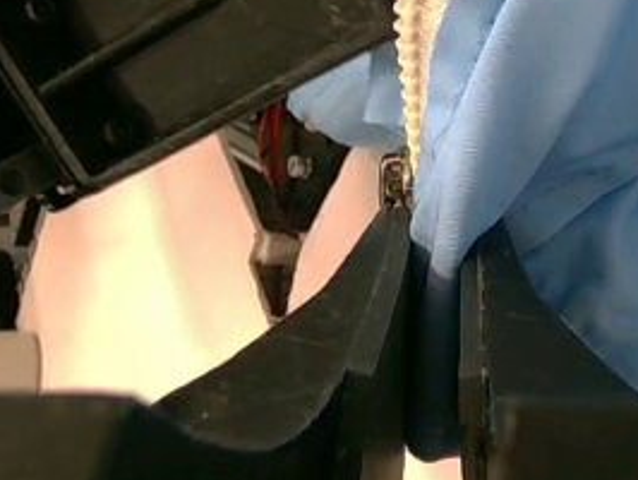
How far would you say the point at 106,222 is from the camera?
79.2 centimetres

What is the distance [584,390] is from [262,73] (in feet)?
0.403

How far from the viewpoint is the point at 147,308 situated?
2.257 feet

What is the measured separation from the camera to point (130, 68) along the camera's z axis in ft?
0.674

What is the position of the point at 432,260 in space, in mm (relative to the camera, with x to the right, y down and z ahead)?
(15, 3, 125)

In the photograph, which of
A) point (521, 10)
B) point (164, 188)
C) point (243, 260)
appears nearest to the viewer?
point (521, 10)

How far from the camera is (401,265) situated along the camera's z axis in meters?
0.119

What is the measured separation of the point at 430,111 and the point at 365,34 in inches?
1.88

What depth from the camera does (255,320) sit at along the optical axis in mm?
520

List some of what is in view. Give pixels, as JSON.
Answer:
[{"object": "slider", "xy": [392, 178]}]

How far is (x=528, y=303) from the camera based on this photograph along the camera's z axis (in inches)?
4.05

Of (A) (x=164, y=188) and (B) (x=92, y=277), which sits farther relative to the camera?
(B) (x=92, y=277)

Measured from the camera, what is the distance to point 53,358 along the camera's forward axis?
91.4cm

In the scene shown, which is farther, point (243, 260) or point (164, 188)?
point (164, 188)

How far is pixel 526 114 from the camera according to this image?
4.76 inches

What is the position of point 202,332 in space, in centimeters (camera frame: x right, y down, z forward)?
(-6.7, 5.3, 58.9)

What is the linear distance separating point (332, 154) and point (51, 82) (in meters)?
0.251

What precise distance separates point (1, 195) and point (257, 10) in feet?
0.225
